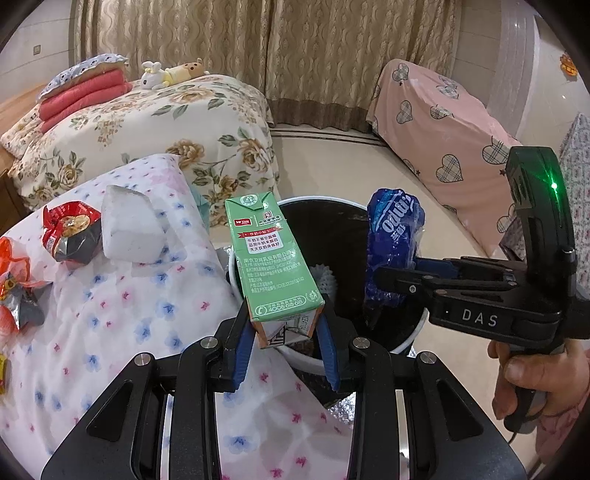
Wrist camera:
Of the two, the spot at pixel x=112, y=278 and the spot at pixel x=332, y=128, which one is farther back?
Options: the spot at pixel x=332, y=128 | the spot at pixel x=112, y=278
Answer:
the spot at pixel x=332, y=128
delta depth the spot at pixel x=337, y=130 vs the spot at pixel x=394, y=105?
Options: 3.4 ft | 1.5 ft | 2.2 ft
Answer:
1.5 ft
From this vantage point, how far off is the spot at pixel x=452, y=117?
Options: 5.9 ft | 3.0 ft
Answer:
3.0 ft
Which is nearer to us in this shot, the spot at pixel x=301, y=73 or the spot at pixel x=165, y=259?
Options: the spot at pixel x=301, y=73 | the spot at pixel x=165, y=259
Answer:
the spot at pixel x=165, y=259
I need the actual distance from the spot at pixel x=337, y=130 to the spot at pixel x=112, y=278, not the on-screen one.
Options: 2.0 ft | 1.1 ft | 6.8 ft | 3.7 ft
Answer:
6.8 ft
